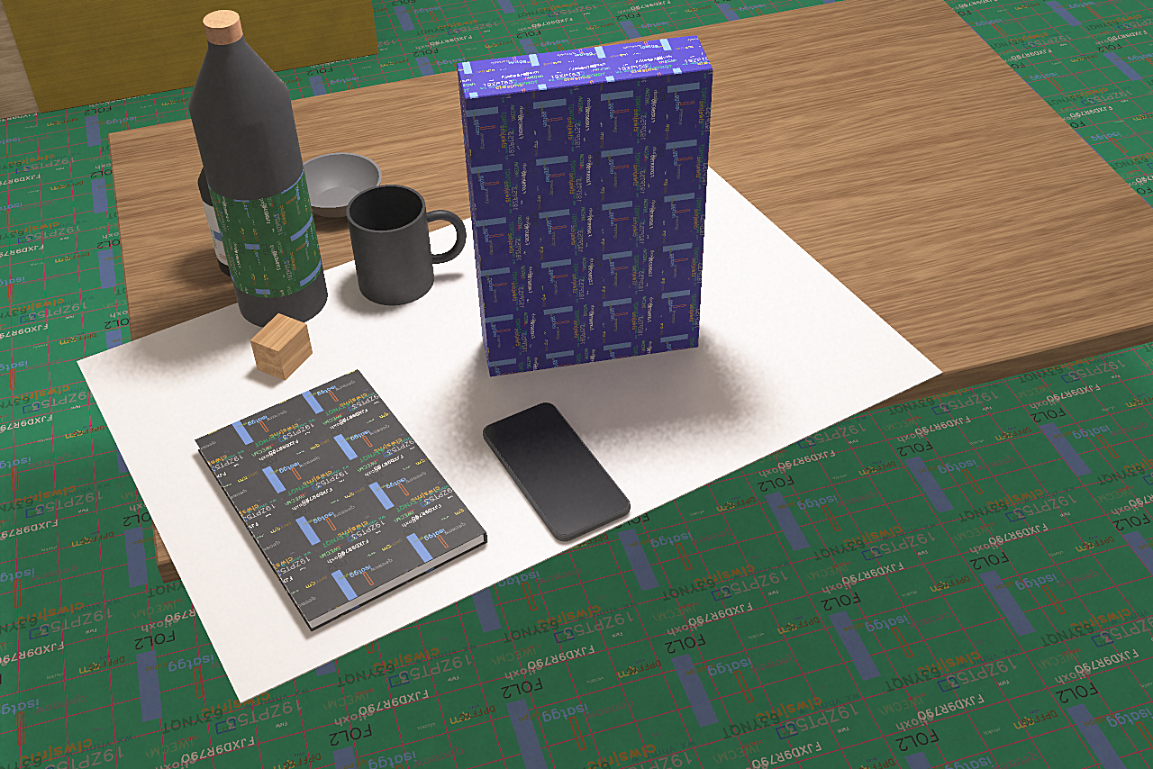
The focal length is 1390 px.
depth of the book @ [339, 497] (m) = 1.18
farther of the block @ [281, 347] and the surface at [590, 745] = surface at [590, 745]
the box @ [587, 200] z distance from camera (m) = 1.18
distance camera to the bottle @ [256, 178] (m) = 1.23
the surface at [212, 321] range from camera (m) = 1.37
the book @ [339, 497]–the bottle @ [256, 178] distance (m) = 0.30
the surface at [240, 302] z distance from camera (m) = 1.36
